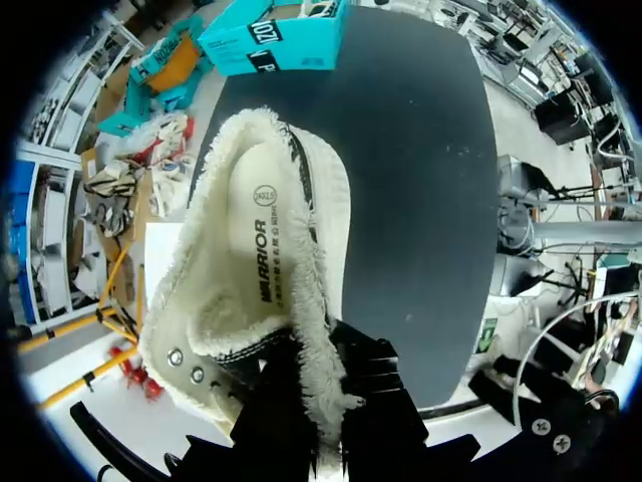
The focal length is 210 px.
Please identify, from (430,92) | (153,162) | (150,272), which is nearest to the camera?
(150,272)

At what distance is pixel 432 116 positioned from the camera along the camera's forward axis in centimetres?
35.5

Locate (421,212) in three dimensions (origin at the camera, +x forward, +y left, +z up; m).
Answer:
(0.367, -0.180, 0.064)

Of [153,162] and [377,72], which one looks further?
[153,162]

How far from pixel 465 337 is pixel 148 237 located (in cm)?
65.1

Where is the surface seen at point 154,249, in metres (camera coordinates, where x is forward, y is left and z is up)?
(0.248, 0.263, -0.005)

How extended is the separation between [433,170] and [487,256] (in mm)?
221

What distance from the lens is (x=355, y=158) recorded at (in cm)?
36.7

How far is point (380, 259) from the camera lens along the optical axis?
374 mm

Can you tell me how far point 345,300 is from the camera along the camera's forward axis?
0.380 meters

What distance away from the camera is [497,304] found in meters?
1.096

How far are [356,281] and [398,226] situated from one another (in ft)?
0.414

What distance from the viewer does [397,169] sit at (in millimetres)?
365

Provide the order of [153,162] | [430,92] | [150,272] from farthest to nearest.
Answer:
[153,162] > [430,92] > [150,272]

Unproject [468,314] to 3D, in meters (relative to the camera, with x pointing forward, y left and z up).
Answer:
(0.374, -0.315, -0.150)

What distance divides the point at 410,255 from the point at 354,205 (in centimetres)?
13.9

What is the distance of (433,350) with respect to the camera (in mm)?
380

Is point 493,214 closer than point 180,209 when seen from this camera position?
Yes

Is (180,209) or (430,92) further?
(180,209)

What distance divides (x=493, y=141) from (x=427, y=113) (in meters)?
0.191

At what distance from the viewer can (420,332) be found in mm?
379

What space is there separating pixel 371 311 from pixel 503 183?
109.3 cm

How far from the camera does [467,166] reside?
0.358m
